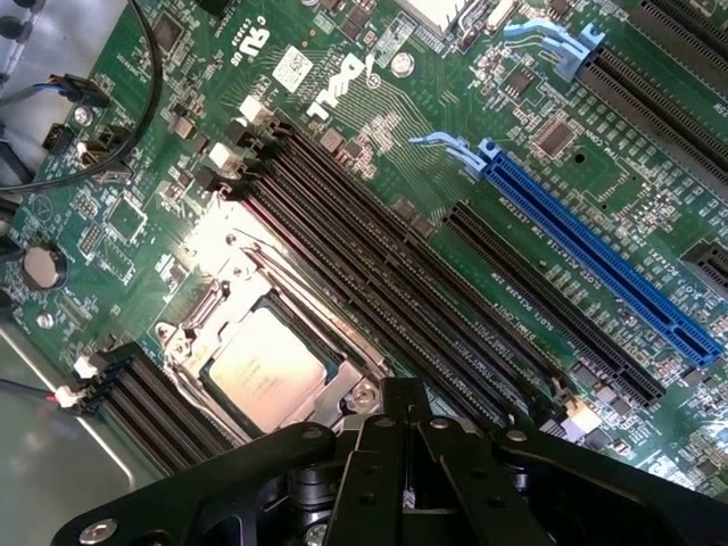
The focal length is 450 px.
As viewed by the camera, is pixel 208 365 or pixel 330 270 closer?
pixel 330 270

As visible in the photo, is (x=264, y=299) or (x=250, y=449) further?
(x=264, y=299)

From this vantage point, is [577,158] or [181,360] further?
[181,360]

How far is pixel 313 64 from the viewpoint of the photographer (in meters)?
0.163

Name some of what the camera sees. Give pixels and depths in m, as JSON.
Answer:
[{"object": "metal-framed socket", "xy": [217, 298], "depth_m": 0.184}, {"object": "green motherboard", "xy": [375, 102], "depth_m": 0.159}]

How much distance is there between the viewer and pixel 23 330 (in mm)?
225

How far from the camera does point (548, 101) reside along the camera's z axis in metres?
0.143

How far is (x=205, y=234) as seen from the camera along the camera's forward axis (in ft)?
0.612

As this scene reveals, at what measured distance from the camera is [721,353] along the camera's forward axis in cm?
13.2

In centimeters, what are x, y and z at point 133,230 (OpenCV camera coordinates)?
(-10.2, -2.1, 19.7)

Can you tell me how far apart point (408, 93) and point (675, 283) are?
107 mm

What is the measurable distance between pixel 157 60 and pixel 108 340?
0.415 feet

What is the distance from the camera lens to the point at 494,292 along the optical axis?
157 millimetres

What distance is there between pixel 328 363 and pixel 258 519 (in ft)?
0.280

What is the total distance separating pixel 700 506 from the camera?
0.076 metres

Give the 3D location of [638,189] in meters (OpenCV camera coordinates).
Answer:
(0.087, -0.028, 0.140)

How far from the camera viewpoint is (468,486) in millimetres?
81

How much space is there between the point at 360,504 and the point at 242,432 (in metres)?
0.129
